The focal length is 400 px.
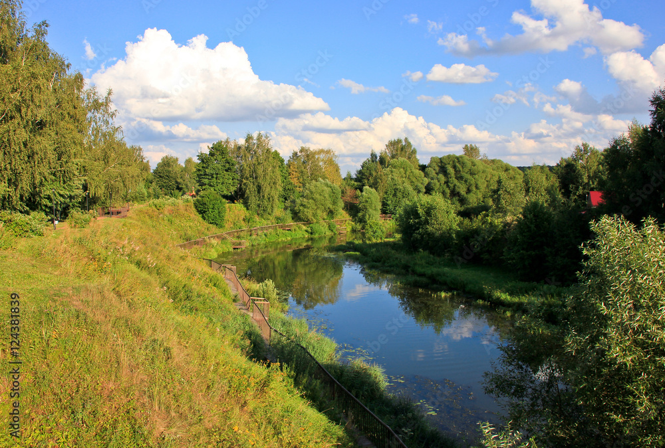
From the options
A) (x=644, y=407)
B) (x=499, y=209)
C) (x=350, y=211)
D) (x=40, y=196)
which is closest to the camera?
(x=644, y=407)

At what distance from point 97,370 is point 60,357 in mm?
766

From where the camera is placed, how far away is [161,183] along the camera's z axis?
239 feet

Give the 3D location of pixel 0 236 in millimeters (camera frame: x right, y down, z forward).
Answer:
(-10093, 375, 12102)

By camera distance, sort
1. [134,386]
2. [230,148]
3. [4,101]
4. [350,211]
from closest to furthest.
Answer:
[134,386] → [4,101] → [230,148] → [350,211]

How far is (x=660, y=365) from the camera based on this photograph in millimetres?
5973

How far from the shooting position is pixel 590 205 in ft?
88.6

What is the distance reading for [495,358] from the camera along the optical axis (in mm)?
14742

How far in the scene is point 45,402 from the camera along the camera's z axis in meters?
6.11

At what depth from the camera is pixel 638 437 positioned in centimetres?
586

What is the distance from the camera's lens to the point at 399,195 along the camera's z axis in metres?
62.9

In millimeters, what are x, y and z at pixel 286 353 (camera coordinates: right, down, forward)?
(-1305, 3651, 11219)

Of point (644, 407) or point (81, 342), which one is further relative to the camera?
point (81, 342)

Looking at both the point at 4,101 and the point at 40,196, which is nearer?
the point at 4,101

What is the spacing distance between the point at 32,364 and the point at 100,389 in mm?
1278

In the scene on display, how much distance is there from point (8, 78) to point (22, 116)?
177cm

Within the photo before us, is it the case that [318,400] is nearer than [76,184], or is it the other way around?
[318,400]

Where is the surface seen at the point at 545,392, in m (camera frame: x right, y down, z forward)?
(4.51, 3.57, 8.41)

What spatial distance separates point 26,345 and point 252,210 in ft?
144

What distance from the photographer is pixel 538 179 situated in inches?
2090

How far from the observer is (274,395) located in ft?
27.3

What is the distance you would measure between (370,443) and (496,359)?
8.44m

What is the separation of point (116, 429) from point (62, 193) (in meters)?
22.9
